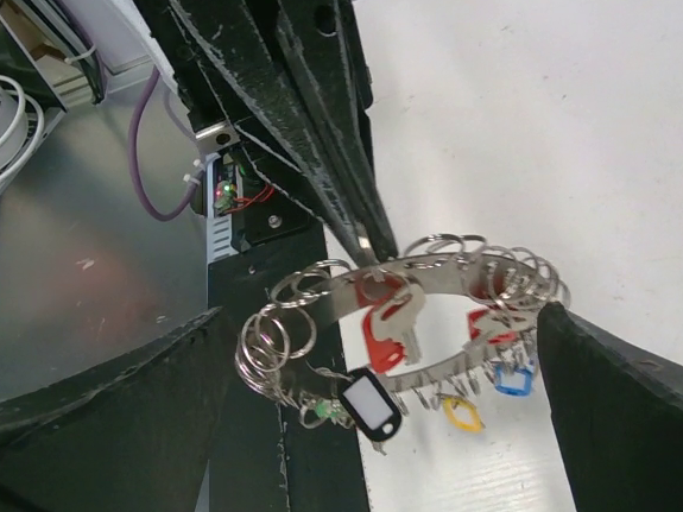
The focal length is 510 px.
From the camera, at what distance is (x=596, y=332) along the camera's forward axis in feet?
0.379

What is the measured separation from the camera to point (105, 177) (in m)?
0.665

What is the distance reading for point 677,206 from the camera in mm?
405

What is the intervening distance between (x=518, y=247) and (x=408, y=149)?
16.7 cm

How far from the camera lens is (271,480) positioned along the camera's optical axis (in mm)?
404

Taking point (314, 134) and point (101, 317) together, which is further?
point (101, 317)

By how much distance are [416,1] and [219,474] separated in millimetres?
590

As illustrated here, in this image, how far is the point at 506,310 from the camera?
0.184 metres

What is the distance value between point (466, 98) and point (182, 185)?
339mm

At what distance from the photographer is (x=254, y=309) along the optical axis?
0.490 metres

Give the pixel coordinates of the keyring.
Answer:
(425, 272)

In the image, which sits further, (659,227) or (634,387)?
(659,227)

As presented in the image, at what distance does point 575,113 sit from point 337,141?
1.335 ft

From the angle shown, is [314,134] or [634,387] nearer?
[634,387]

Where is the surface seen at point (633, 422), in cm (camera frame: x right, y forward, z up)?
(5.2, 8.6, -2.9)

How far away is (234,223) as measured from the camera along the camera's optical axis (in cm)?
55.5

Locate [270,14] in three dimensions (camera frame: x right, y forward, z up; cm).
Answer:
(-2.2, 16.4, 7.6)

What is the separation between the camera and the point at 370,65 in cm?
61.8
